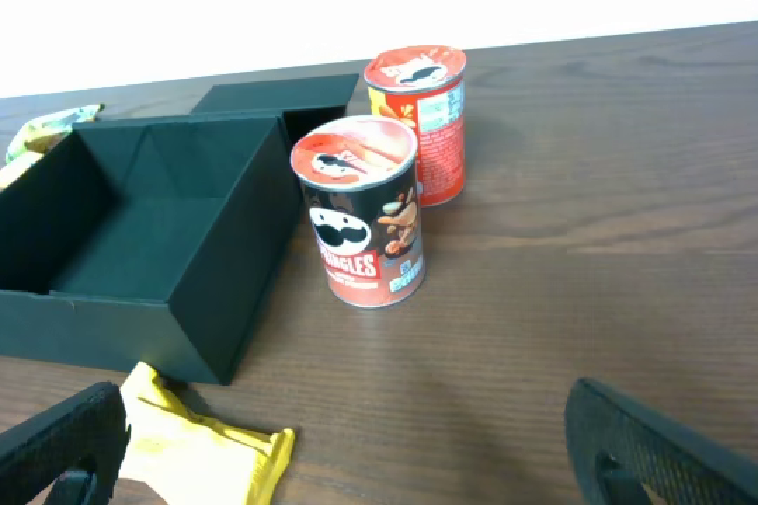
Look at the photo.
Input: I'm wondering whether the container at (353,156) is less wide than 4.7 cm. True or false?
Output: false
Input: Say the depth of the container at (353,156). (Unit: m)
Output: It's about 0.250 m away.
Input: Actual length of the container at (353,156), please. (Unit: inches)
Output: Around 4.6 in long.
